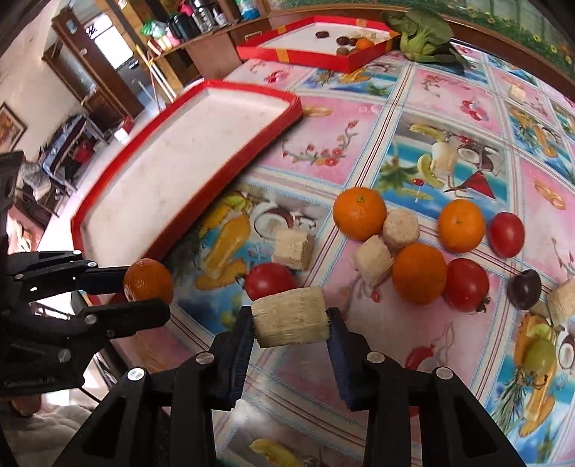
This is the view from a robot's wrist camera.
camera range to the red tomato at pixel column 269, row 281: 139 mm
camera range to the pale cut sugarcane chunk at pixel column 290, row 323: 102 mm
camera range to the point at column 204, row 88: 310 mm
